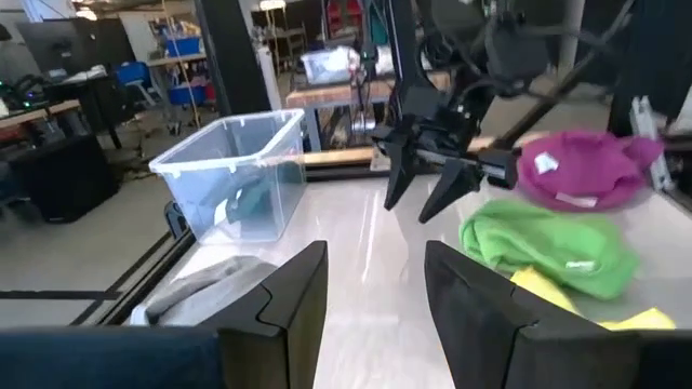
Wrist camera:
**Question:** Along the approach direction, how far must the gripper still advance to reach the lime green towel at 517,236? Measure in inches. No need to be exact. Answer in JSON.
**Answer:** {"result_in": 10}

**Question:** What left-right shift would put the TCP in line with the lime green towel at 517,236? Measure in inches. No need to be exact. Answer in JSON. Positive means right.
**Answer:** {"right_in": 7}

